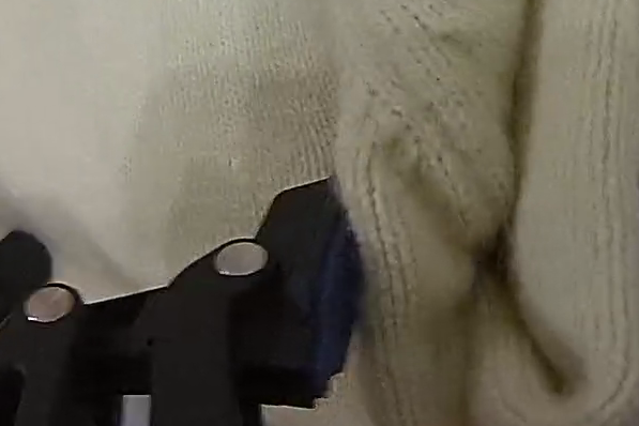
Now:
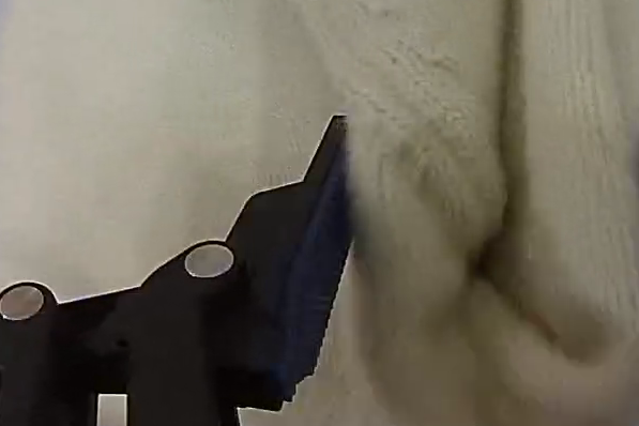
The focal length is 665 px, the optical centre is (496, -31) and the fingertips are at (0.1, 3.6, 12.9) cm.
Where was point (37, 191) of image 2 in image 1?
[29, 116]
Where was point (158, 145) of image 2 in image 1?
[156, 79]
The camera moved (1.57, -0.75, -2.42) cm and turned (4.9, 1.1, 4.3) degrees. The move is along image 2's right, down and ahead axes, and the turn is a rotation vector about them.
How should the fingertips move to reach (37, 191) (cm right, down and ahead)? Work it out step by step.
Match in image 1: (29, 116)
Lens distortion: too large to triangulate
Depth by eye ≈ 15.5 cm
Right of the camera ≈ -13.7 cm
Down from the camera ≈ 6.6 cm
Offset = (right, down, depth) − fingertips = (-13.7, 6.6, 15.5) − (0.1, 3.6, 12.9) = (-13.8, 3.0, 2.6) cm
Would the fingertips close on that exact spot? no
